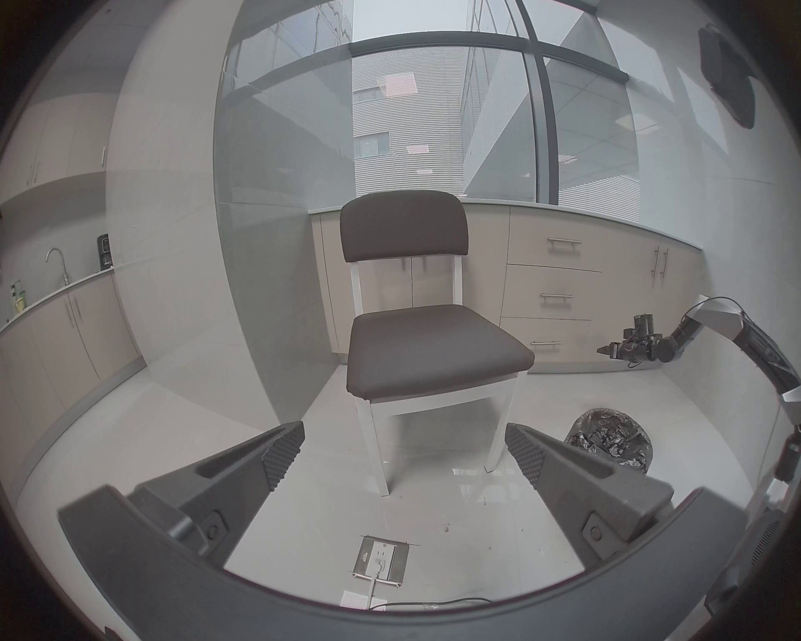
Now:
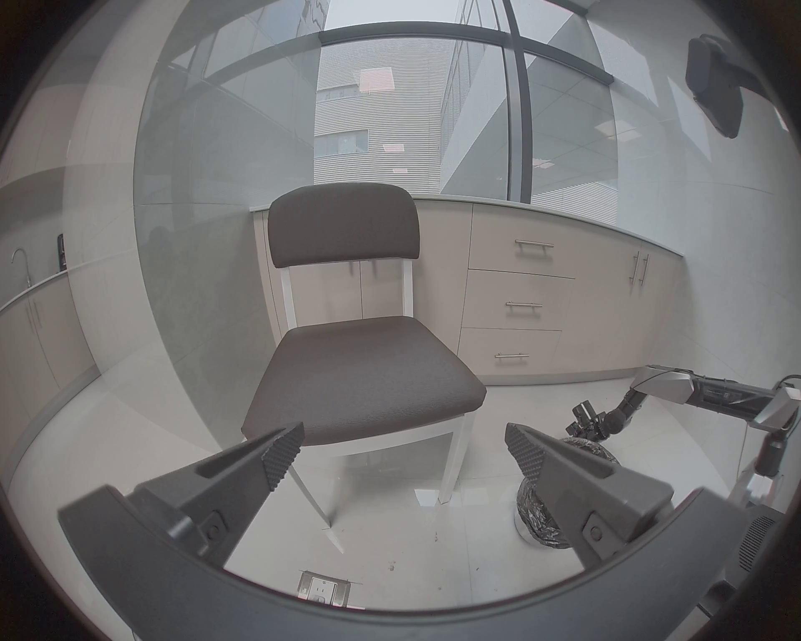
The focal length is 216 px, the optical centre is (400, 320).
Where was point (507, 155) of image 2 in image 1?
[534, 157]
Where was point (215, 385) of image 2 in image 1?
[281, 368]
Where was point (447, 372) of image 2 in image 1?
[503, 342]
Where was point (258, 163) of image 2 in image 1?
[312, 170]
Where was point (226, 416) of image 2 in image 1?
[289, 397]
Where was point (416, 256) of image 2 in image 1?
[465, 252]
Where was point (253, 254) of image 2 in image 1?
[311, 252]
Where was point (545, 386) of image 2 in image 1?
[575, 374]
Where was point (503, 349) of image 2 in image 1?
[538, 337]
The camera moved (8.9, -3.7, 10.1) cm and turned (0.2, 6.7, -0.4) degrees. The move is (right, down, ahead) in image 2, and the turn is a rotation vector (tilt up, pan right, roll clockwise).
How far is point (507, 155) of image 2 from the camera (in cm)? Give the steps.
Same point in image 1: (534, 157)
Lens distortion: too large to triangulate
Depth: about 100.7 cm
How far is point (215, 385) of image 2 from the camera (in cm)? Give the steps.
Same point in image 1: (281, 368)
Lens distortion: too large to triangulate
Depth: about 53.4 cm
